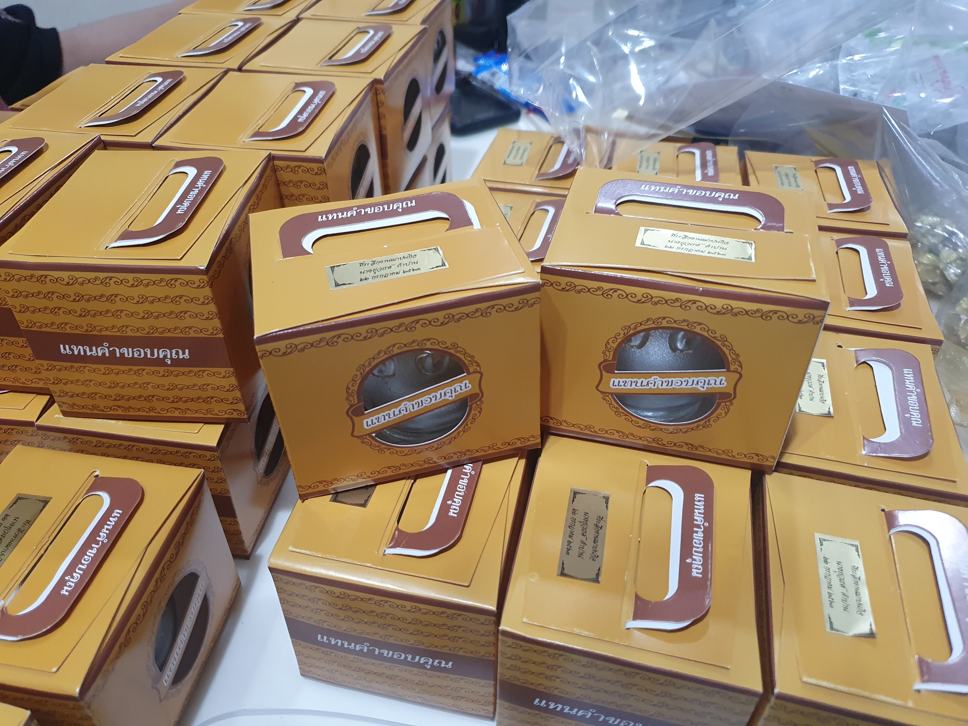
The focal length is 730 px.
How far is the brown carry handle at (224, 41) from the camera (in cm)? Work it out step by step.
Edges: (179, 55), (260, 20)
Physical span ≈ 6.4 cm
Span in the image = √((260 − 179)² + (55 − 20)²) = 88 px
Depth = focal length × physical span ÷ span in the image = 730 × 6.4 ÷ 88 = 53.1 cm
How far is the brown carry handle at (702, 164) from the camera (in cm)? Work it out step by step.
Edges: (677, 153), (717, 153)
Physical span ≈ 3.0 cm
Span in the image = 717 − 677 = 40 px
Depth = focal length × physical span ÷ span in the image = 730 × 3.0 ÷ 40 = 54.8 cm
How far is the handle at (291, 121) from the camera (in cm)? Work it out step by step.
Edges: (243, 140), (334, 84)
Physical span ≈ 6.2 cm
Span in the image = √((334 − 243)² + (140 − 84)²) = 107 px
Depth = focal length × physical span ÷ span in the image = 730 × 6.2 ÷ 107 = 42.3 cm
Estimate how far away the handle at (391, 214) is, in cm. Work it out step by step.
Edges: (278, 237), (473, 207)
Physical span ≈ 9.5 cm
Span in the image = √((473 − 278)² + (237 − 207)²) = 197 px
Depth = focal length × physical span ÷ span in the image = 730 × 9.5 ÷ 197 = 35.2 cm
